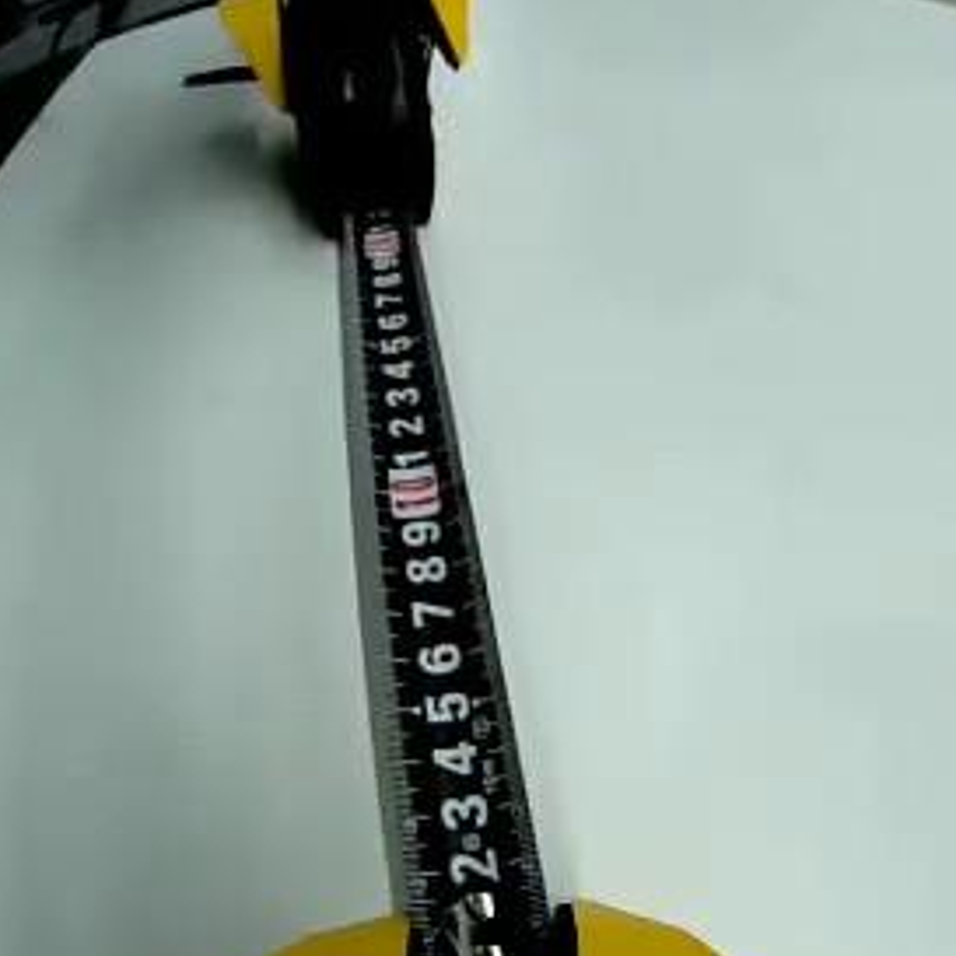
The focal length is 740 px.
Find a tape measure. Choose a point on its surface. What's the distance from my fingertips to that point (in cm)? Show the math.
Where the fingertips would meet: pixel (519, 886), depth ≈ 12.5 cm
Tape measure: pixel (453, 786), depth ≈ 12.5 cm
Forward = object depth - fingertip depth = 12.5 - 12.5 = 0.0 cm
Right of the fingertips ≈ -1.2 cm
Down from the fingertips ≈ -2.0 cm
Straight-line distance = sqrt(forward^2 + right^2 + down^2) = sqrt(0.0^2 + (-1.2)^2 + (-2.0)^2) = 2.3 cm
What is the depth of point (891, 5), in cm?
45.0
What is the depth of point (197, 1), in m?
0.653
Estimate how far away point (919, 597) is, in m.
0.159
